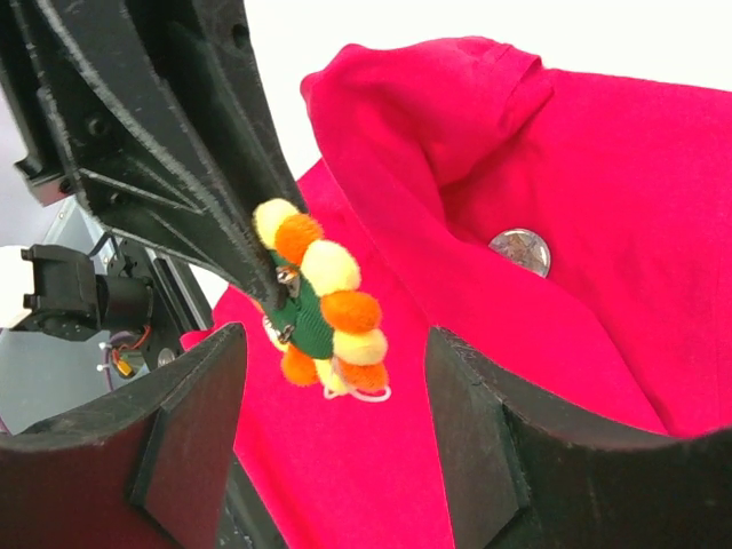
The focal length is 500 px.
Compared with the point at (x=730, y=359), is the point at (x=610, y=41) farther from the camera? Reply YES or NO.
YES.

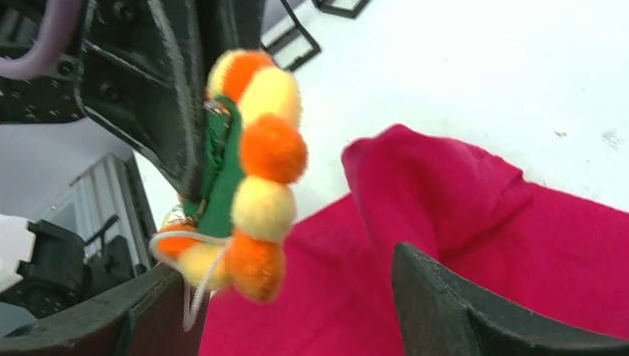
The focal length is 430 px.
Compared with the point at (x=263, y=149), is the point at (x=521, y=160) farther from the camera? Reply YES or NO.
YES.

